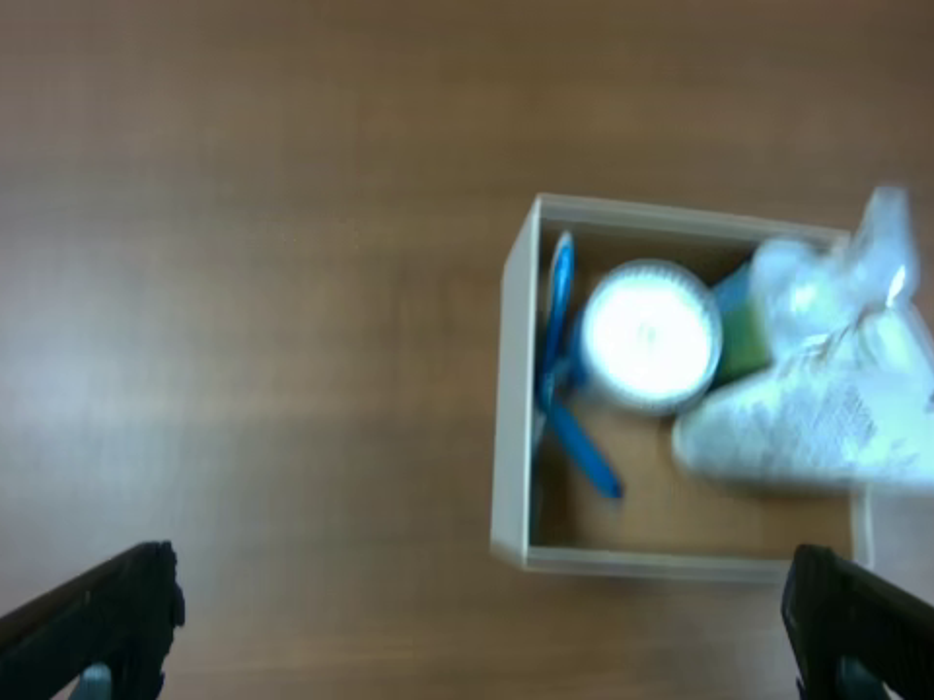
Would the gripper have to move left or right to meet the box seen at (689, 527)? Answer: right
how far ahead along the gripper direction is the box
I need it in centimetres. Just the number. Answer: 25
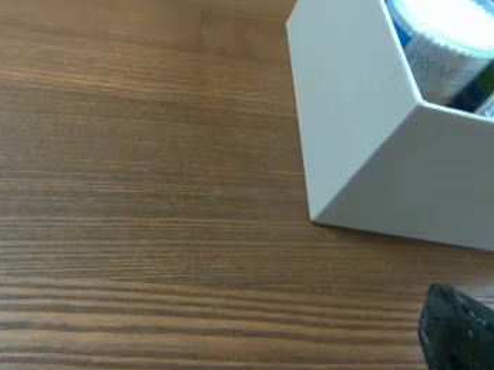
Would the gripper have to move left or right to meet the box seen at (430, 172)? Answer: right
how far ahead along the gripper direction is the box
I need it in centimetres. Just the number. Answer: 12
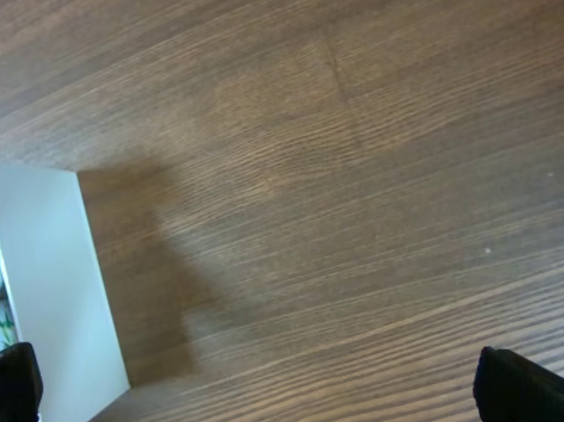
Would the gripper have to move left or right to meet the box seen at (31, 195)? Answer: left
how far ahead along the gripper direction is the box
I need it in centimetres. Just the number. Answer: 22
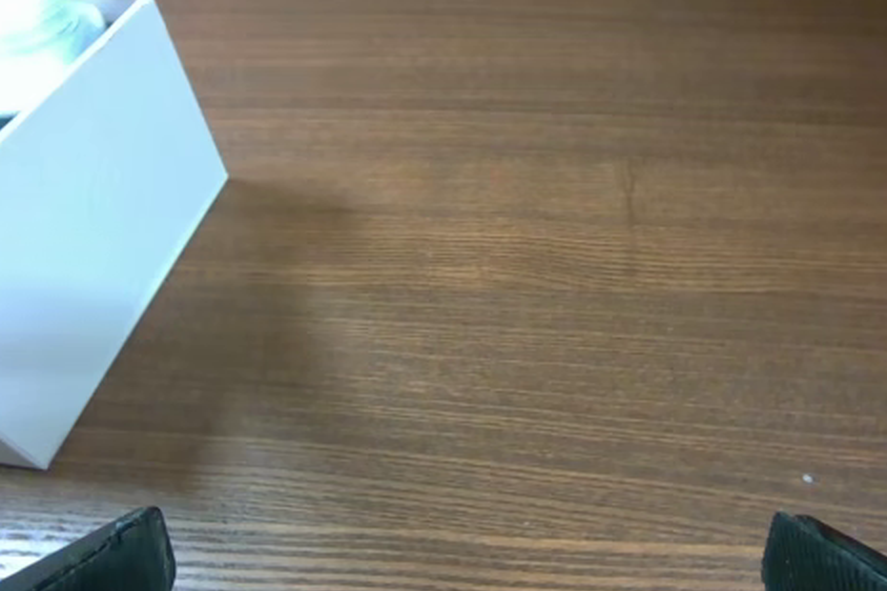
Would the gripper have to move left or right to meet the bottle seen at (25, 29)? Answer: left
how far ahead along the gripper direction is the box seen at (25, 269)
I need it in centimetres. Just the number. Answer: 13
